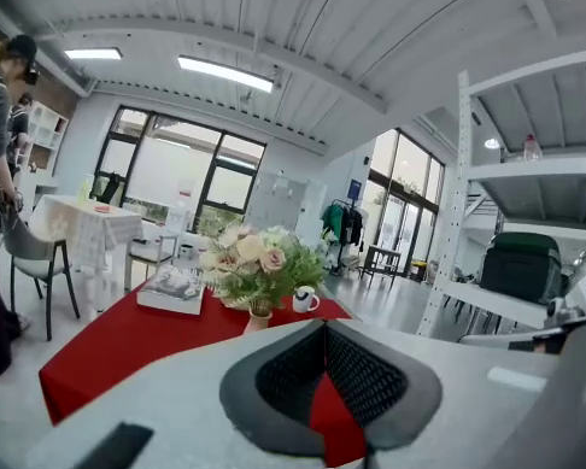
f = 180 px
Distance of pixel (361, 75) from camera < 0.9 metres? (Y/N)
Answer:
N
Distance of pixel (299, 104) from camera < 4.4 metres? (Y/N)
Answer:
Y
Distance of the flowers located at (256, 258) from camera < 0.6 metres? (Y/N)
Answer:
Y
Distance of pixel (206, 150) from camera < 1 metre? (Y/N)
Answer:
N
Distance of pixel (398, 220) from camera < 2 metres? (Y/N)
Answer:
N
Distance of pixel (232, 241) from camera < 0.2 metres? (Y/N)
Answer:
N
